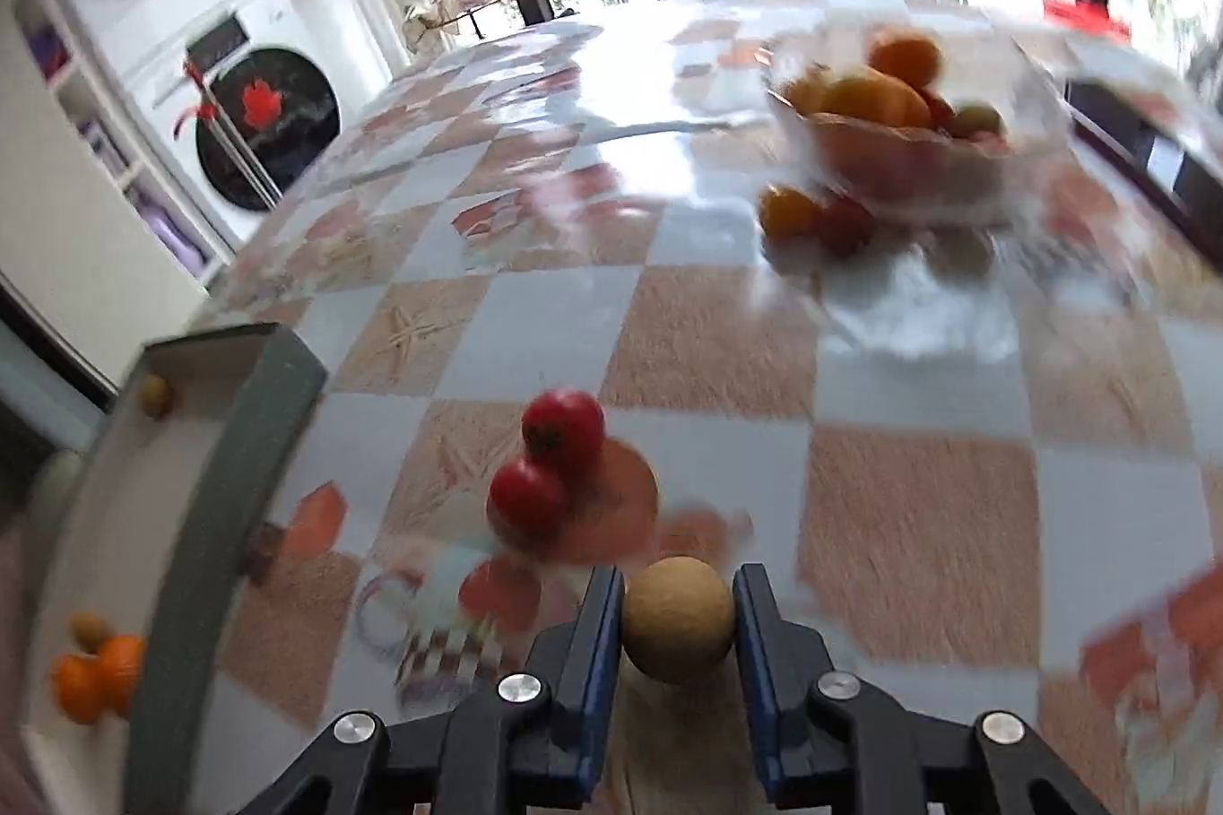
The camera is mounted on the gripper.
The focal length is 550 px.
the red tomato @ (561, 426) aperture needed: 0.022 meters
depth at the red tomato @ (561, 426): 0.144 meters
